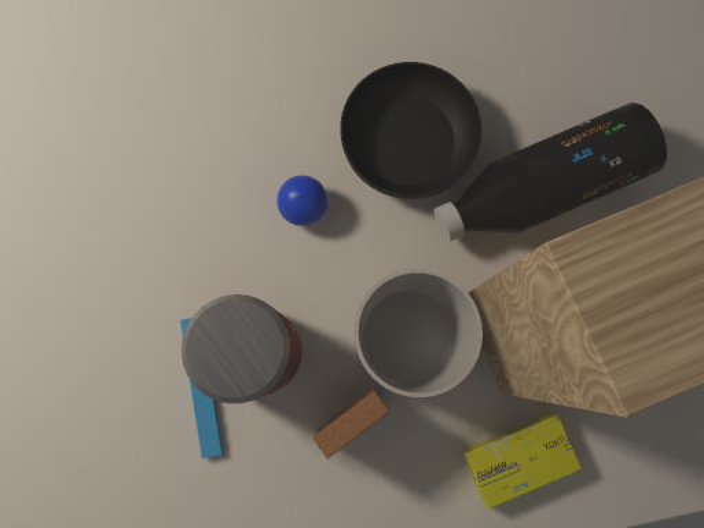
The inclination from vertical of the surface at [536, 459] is 90°.
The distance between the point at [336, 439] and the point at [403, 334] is 12.1 cm.
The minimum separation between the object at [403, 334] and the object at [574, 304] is 0.5 cm.
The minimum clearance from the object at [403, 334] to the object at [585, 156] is 3.8 cm.
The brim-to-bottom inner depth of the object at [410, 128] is 3.0 cm.
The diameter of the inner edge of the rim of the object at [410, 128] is 11.4 cm.
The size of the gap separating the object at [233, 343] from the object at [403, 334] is 4.4 cm.
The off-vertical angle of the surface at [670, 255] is 90°.
